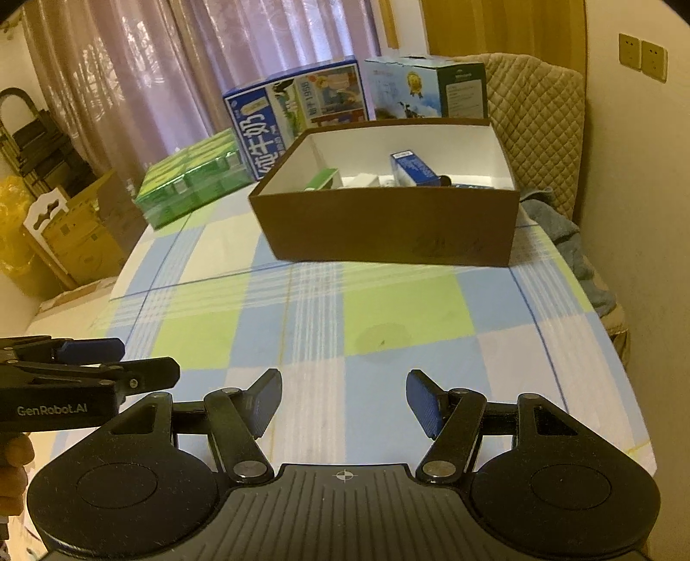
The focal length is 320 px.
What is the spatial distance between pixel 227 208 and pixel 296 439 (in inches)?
20.69

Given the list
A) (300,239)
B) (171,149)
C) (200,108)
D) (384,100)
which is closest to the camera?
(300,239)

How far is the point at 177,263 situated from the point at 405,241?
1.396ft

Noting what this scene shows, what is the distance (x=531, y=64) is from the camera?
54.5 cm

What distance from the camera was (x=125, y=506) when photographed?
38 millimetres

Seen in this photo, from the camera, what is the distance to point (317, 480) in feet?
0.18

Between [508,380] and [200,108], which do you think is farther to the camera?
[200,108]

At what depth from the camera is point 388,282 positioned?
418 millimetres

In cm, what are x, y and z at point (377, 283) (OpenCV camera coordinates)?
(4.4, -2.0, 41.9)

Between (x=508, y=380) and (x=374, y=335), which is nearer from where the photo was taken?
(x=508, y=380)

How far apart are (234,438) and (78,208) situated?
1.41 meters

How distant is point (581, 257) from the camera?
669 mm

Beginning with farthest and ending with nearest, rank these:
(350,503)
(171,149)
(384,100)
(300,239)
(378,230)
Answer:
1. (171,149)
2. (384,100)
3. (300,239)
4. (378,230)
5. (350,503)

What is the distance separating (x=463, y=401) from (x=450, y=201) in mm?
299

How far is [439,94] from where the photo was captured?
0.48 m

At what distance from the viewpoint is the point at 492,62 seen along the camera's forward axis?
56.2 centimetres

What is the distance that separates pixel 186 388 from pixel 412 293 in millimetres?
313

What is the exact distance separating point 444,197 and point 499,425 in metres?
0.30

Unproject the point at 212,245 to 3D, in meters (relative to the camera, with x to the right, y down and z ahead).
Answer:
(-0.247, -0.100, 0.568)

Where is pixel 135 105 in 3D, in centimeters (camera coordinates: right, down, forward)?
(-112.6, -104.5, 123.5)

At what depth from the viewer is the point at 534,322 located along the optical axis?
1.068 feet

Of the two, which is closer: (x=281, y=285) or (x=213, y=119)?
(x=281, y=285)

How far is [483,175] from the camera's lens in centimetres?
53.1
